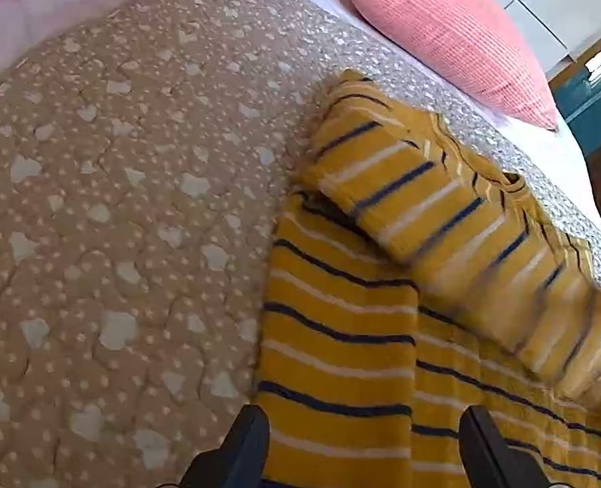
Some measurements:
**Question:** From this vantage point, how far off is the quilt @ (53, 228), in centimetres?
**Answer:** That's 17.0 cm.

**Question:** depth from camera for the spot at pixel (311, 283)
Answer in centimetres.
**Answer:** 22.3 cm from the camera.

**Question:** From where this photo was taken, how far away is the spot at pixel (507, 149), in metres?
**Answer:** 0.575 m or so.

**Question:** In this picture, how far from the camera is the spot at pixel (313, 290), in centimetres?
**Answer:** Roughly 22.1 cm.

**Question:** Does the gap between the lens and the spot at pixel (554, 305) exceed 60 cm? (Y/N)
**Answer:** N

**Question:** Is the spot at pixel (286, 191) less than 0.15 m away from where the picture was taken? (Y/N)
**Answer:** N

